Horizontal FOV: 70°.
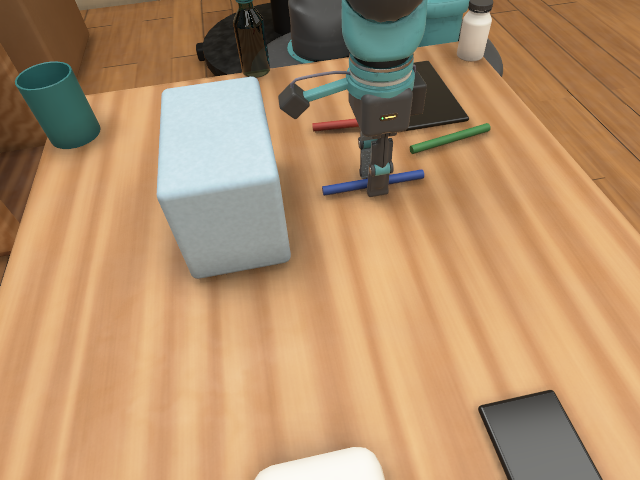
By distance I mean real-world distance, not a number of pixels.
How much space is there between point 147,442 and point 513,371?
327mm

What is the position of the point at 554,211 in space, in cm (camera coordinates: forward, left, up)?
(53.4, -27.6, 3.4)

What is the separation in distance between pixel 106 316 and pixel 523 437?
0.407 metres

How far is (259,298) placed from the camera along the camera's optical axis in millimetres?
474

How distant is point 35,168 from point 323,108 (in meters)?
1.031

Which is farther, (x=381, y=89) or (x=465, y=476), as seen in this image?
(x=381, y=89)

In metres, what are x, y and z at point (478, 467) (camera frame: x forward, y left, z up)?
(0.361, -0.126, -0.181)

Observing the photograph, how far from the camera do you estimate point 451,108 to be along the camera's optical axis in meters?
0.663

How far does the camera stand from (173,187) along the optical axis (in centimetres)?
39.8

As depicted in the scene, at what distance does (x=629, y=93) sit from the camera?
1467mm

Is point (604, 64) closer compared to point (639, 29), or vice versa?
point (604, 64)

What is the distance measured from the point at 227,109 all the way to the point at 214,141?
0.175ft

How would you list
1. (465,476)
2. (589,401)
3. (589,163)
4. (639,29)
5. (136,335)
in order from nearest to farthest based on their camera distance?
(465,476) → (589,401) → (136,335) → (589,163) → (639,29)

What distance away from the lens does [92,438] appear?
1.278 feet

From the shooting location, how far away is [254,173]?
1.330 ft

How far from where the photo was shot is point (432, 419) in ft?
1.270

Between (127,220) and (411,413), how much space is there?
0.396m

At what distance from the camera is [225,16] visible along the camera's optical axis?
1.969 m

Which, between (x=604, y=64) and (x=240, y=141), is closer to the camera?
(x=240, y=141)

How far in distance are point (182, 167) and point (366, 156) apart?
9.31 inches

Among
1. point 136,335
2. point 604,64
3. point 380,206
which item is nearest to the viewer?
point 136,335

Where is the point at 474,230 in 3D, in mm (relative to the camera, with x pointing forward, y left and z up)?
(521, -178, 11)

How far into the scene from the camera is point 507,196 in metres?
0.554
